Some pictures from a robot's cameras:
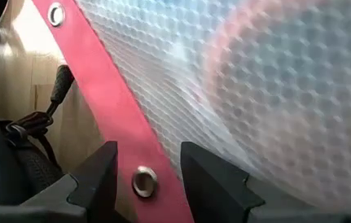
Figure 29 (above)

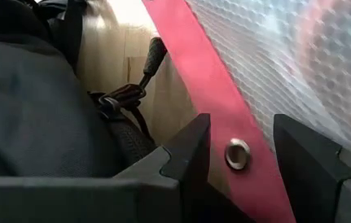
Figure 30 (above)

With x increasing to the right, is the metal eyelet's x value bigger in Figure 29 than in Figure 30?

no

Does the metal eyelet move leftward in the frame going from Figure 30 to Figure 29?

yes

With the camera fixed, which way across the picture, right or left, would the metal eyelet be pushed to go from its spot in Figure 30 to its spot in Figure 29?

left

